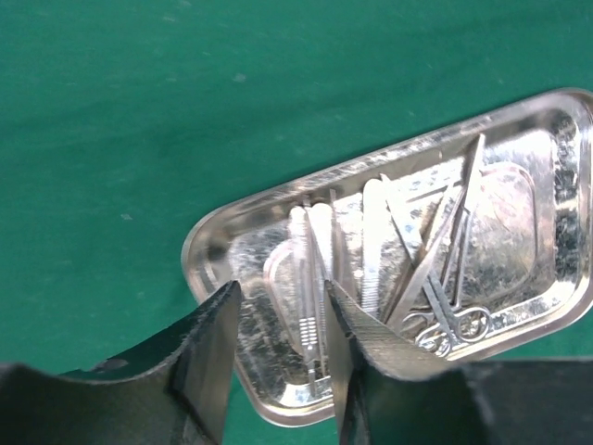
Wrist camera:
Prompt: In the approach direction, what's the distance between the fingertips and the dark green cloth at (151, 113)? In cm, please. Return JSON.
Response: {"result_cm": 7.2}

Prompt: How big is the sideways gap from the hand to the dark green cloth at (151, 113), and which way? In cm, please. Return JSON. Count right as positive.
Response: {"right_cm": -6.3}

